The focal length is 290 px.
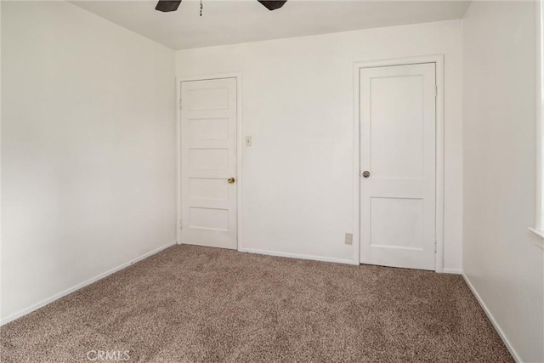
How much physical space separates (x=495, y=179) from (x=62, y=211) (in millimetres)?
3181

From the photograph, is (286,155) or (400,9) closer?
(400,9)

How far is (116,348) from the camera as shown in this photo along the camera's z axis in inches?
67.2

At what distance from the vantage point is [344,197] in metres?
3.04

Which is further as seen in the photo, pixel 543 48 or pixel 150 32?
pixel 150 32

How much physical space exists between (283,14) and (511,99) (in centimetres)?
188

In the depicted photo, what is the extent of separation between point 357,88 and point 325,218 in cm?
138

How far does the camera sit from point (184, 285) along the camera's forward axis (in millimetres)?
2539

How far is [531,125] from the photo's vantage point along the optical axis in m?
1.43

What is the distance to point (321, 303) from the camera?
2.22 meters

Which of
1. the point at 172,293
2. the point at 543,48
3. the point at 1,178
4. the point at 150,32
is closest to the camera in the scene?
the point at 543,48

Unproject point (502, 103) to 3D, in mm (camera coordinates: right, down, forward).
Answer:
(1399, -474, 1762)

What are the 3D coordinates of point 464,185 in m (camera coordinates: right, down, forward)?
(1.74, 0.04, 2.63)

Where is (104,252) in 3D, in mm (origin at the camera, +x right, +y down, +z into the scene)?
(-1577, 666, 2744)

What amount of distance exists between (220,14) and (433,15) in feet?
6.24

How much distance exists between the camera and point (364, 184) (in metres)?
2.98

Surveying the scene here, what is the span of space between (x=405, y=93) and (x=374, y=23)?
2.38 ft

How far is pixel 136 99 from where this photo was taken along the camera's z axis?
3043 millimetres

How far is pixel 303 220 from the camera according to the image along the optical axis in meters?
3.19

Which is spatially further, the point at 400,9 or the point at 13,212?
the point at 400,9

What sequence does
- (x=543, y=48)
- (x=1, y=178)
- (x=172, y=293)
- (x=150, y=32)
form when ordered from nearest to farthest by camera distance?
1. (x=543, y=48)
2. (x=1, y=178)
3. (x=172, y=293)
4. (x=150, y=32)

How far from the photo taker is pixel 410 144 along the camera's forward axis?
2.82m

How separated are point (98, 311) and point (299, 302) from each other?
4.86ft
